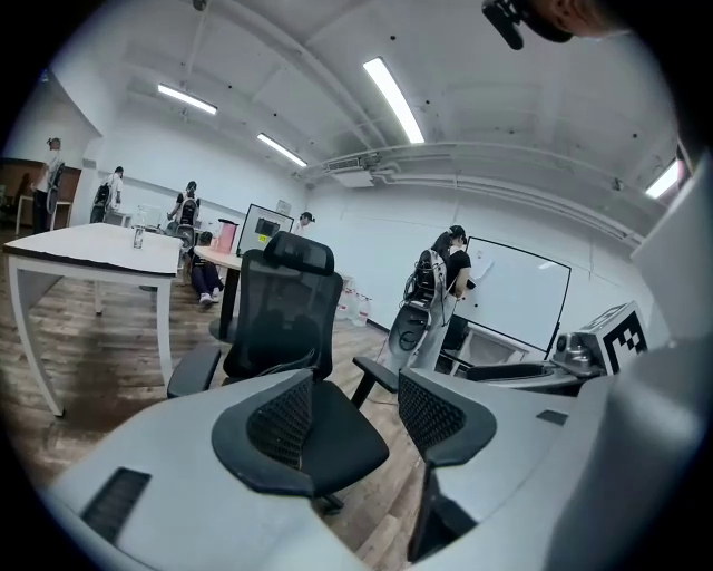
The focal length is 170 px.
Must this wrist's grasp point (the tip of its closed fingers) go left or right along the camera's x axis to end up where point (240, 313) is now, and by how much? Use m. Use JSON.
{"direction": "left", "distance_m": 0.498}

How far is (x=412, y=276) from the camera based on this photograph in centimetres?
152.7

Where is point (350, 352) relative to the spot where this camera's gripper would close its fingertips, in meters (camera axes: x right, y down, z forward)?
(-0.099, 0.790, 1.829)

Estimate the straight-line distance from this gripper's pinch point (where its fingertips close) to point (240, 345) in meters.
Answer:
0.70

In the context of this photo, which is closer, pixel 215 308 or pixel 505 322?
pixel 505 322

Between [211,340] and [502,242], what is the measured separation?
12.872 ft

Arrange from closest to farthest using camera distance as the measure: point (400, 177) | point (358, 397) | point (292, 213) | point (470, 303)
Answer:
point (358, 397)
point (470, 303)
point (400, 177)
point (292, 213)

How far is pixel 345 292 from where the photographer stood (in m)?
3.21

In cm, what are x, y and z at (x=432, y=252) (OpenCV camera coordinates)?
(65.5, -26.6, 139.5)

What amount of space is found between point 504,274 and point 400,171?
2.62 metres

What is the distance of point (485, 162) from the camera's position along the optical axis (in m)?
2.10

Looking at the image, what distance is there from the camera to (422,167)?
2.75 m

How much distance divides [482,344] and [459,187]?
249.1 centimetres

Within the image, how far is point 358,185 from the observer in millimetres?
3719

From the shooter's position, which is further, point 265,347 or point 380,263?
point 380,263

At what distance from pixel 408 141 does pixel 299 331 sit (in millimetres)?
3532

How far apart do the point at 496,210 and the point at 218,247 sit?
3.82 meters

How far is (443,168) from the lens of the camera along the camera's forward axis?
2545 millimetres

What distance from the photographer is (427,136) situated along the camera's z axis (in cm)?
225.9

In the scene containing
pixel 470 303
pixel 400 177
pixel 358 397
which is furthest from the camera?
pixel 400 177

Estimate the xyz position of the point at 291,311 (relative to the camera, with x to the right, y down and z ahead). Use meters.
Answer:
(-0.314, 0.136, 0.758)

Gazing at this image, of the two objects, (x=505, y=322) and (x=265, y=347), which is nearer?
(x=265, y=347)

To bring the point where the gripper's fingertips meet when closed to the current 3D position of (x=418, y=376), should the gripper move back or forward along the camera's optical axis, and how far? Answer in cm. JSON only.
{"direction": "back", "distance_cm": 2.3}

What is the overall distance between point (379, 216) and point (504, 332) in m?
3.06

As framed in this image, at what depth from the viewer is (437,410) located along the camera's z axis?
6.2 cm

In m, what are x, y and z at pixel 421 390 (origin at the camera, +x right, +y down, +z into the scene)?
(0.034, 0.057, 0.077)

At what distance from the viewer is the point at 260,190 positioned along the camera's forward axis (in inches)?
154.14
